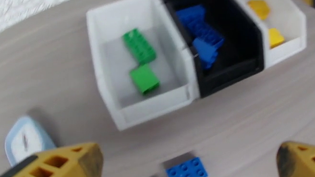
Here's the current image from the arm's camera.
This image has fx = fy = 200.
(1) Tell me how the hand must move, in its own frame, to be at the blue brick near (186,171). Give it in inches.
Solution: 0 to the left, 6 down, 3 forward
